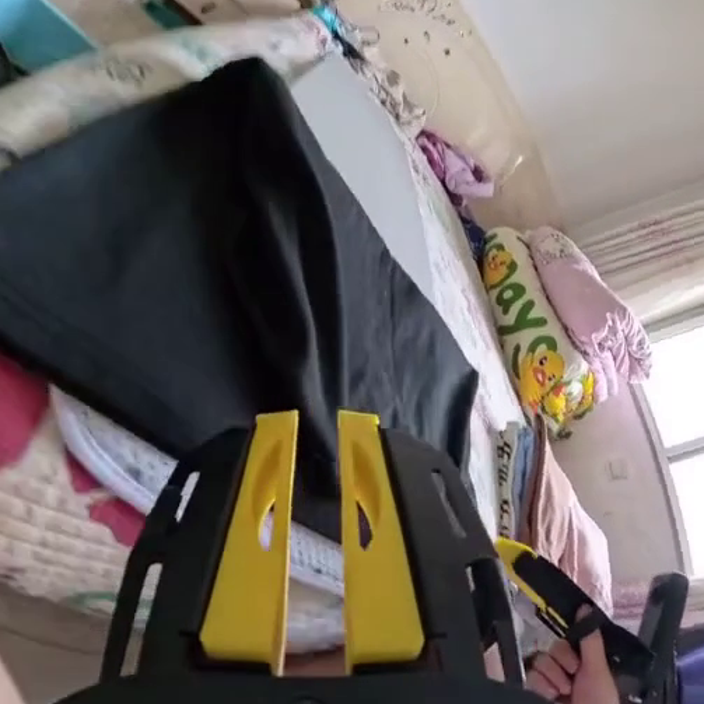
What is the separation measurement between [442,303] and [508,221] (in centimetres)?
192.3

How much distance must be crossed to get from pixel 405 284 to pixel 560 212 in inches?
95.41

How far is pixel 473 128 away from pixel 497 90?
257 millimetres

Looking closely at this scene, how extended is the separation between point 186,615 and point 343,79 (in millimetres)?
1256

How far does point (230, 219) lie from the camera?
24.3 centimetres

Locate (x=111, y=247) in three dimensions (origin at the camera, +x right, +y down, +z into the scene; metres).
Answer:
(-0.113, -0.054, 0.163)

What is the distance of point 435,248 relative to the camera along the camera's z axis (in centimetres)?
100.3

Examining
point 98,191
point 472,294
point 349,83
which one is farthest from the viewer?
point 472,294

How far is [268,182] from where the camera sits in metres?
0.264

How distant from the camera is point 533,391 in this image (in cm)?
143.4

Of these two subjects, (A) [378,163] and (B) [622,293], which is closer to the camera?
(A) [378,163]

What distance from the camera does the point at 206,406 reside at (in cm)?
17.6

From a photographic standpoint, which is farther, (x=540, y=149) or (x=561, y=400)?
(x=540, y=149)

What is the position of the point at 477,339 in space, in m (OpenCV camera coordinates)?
(0.339, -0.039, 1.033)

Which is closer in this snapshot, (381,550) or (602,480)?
(381,550)

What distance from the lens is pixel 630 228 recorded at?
2.013 m

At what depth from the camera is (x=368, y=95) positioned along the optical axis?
4.133 ft

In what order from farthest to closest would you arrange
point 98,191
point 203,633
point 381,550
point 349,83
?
1. point 349,83
2. point 98,191
3. point 381,550
4. point 203,633

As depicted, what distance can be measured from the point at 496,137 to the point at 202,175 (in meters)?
2.287

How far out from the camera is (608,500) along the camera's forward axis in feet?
4.770

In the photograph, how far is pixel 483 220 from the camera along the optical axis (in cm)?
234.6

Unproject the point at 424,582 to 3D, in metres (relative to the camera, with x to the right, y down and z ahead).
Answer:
(0.015, 0.044, 0.066)

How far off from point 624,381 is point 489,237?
0.956 metres
